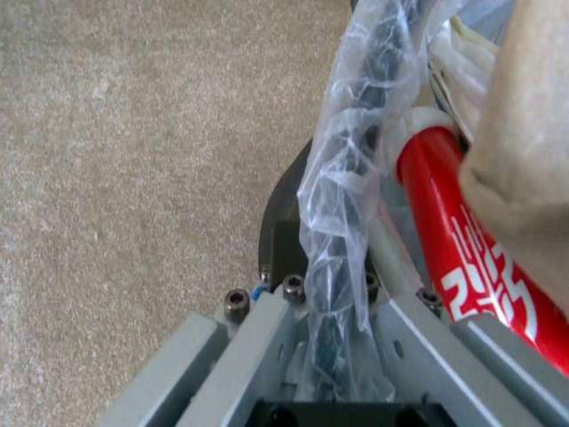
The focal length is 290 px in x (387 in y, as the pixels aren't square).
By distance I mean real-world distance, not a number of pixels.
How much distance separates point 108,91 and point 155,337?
258mm

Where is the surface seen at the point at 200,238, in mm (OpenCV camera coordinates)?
(-111, 24, 387)

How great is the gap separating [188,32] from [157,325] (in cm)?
31.9

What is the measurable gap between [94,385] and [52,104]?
0.273 m

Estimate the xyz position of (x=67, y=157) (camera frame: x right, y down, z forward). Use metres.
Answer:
(-0.277, -0.055, 0.368)

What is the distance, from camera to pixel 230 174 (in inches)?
16.22

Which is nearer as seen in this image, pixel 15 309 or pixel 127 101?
pixel 15 309

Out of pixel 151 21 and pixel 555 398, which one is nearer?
pixel 555 398

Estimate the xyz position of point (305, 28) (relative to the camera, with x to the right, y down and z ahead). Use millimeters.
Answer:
(37, -235, 486)

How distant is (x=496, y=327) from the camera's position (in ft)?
0.262

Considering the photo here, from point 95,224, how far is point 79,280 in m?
0.054

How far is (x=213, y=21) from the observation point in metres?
0.448

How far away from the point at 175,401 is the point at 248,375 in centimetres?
1.8

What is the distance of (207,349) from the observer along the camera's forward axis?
80 millimetres

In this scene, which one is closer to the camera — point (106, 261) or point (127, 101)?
point (106, 261)

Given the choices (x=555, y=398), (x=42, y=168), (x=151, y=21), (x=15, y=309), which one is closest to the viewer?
(x=555, y=398)

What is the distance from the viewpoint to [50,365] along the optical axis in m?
0.327

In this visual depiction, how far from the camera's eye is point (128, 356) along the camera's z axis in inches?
13.57

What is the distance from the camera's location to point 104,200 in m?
0.369

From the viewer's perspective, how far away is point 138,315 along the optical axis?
355 millimetres

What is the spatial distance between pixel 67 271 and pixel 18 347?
7.5 centimetres

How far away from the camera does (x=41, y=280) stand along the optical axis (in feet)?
1.111

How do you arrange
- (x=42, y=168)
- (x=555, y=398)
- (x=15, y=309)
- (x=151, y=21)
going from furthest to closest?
(x=151, y=21) > (x=42, y=168) > (x=15, y=309) > (x=555, y=398)
